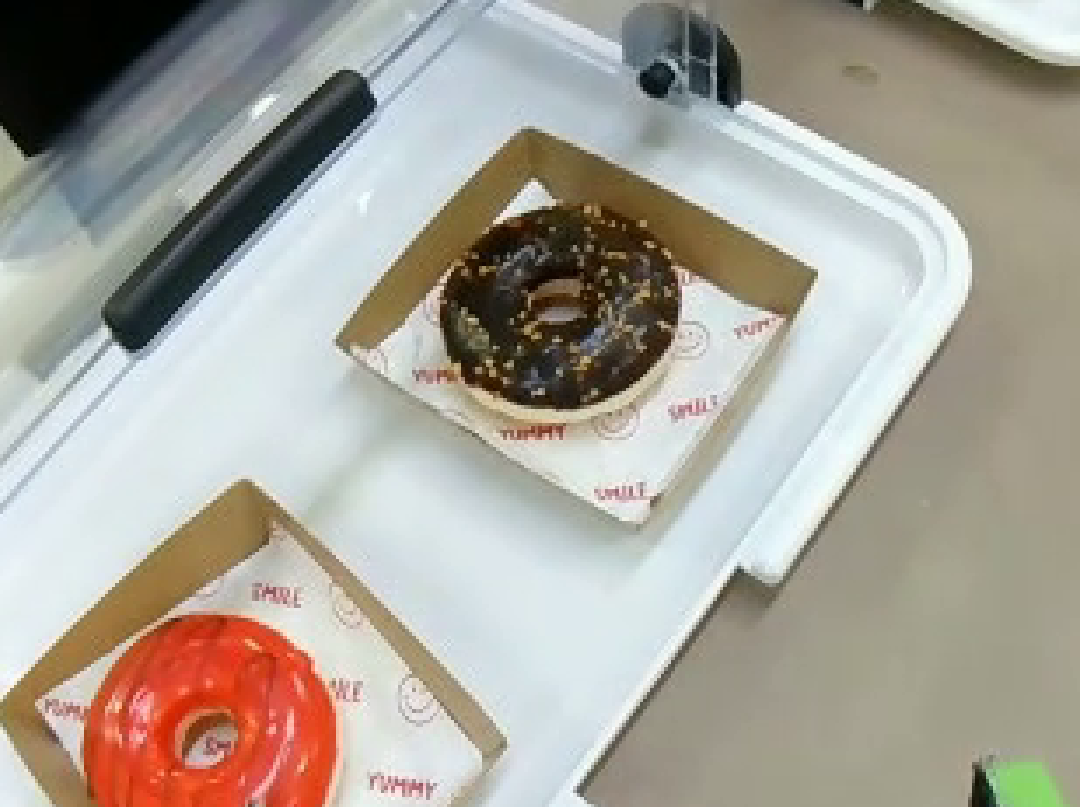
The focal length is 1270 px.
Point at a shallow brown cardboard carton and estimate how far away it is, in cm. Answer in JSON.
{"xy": [232, 525], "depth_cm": 45.5}
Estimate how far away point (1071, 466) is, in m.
0.48
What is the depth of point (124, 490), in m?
0.49
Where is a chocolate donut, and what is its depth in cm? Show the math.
Pixel: (560, 309)
Edges: (442, 312), (679, 312)
Apparent span = 679 - 442 = 237 px
Actual span ≈ 9.1 cm
Distance from the camera = focal length * actual span / apparent span = 1270 * 9.1 / 237 = 48.8 cm
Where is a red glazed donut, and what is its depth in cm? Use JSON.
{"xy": [193, 672], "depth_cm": 42.0}
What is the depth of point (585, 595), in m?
0.46
